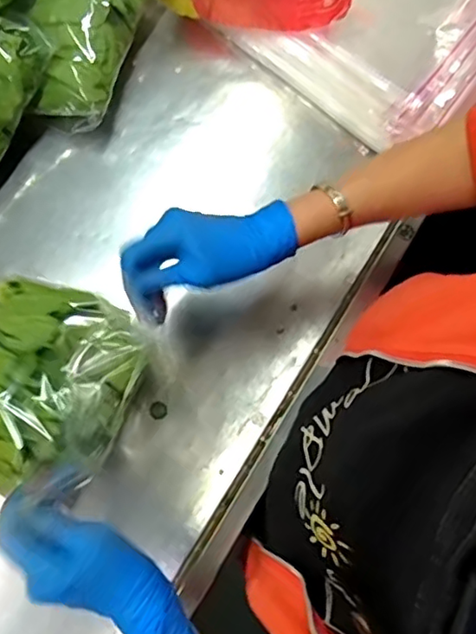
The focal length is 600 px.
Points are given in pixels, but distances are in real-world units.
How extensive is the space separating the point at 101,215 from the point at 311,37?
0.295 meters

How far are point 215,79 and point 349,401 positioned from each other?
1.368 ft

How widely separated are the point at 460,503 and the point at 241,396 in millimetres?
333

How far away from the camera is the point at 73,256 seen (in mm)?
593

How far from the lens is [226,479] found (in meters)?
0.562

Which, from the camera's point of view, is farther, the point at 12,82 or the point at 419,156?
the point at 12,82

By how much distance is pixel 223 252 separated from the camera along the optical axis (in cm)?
44.0

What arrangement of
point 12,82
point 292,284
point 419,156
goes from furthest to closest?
point 292,284 > point 12,82 > point 419,156

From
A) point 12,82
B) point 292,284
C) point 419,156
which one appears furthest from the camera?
point 292,284

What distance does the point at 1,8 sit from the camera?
20.80 inches

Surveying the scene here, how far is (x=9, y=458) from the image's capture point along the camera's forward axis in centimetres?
45.0

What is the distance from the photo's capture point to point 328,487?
382 millimetres

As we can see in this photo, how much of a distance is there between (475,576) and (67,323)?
1.072 feet

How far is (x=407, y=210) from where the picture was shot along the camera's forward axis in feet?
1.551

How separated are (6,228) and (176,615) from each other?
15.43 inches

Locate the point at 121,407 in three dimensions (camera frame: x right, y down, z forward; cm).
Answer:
(-9.0, 6.8, 45.4)

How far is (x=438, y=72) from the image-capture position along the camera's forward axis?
25.24 inches

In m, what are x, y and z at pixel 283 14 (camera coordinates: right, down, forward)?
(0.048, -0.324, 0.623)

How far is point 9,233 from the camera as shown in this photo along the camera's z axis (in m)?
0.588

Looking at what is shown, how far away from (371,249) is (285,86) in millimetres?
207

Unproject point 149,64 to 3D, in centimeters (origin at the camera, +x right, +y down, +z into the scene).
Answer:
(-10.1, -28.8, 65.2)

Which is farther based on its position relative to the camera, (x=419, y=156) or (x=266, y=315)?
(x=266, y=315)
